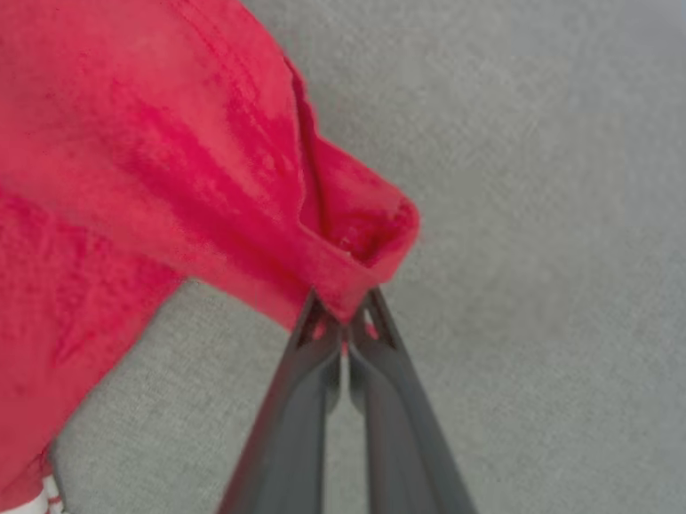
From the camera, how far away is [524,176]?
0.217m

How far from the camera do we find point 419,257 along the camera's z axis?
20.8 centimetres

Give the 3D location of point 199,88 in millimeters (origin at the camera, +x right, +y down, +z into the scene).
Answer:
(-57, -67, 170)

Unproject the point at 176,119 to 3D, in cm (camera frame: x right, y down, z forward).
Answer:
(-6.5, -5.4, 16.8)

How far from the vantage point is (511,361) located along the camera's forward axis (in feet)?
0.751

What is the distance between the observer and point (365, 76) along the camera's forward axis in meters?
0.191

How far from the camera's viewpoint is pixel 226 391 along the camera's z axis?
0.197 meters

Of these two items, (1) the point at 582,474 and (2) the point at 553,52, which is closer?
(2) the point at 553,52

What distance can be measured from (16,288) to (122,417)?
0.071m

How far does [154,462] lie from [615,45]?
0.311m

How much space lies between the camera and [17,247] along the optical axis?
173 mm

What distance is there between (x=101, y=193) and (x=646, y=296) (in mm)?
283

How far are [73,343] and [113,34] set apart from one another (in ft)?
0.416

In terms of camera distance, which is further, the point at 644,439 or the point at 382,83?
the point at 644,439

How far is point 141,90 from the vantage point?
0.547ft

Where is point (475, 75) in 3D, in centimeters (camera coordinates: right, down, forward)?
(6.3, -8.6, 20.5)

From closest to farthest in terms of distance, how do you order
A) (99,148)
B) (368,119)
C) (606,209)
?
(99,148), (368,119), (606,209)

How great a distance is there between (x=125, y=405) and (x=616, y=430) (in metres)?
0.267

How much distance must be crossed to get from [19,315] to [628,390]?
31.5cm

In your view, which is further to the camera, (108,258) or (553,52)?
(553,52)

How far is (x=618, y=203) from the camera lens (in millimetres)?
233

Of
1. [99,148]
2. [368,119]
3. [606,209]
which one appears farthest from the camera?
[606,209]

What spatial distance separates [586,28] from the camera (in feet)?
0.724
